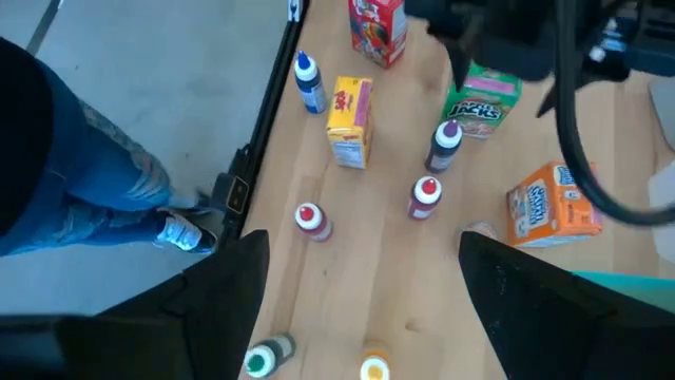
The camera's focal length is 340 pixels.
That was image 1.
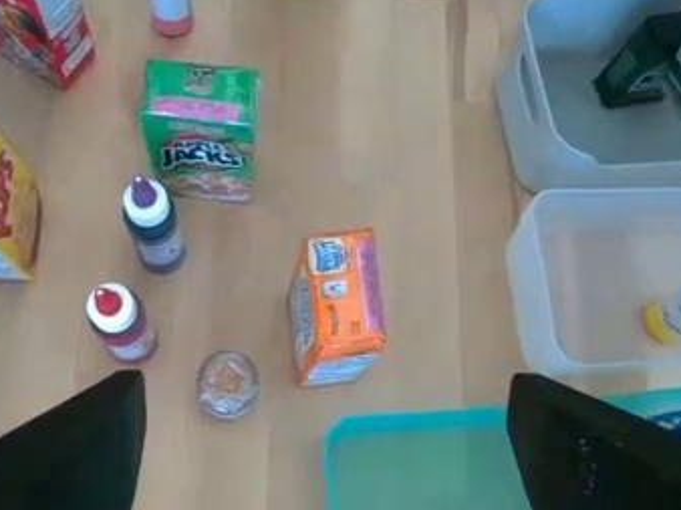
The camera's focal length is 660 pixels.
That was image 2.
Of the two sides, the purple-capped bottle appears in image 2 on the left.
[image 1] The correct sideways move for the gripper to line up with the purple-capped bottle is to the right.
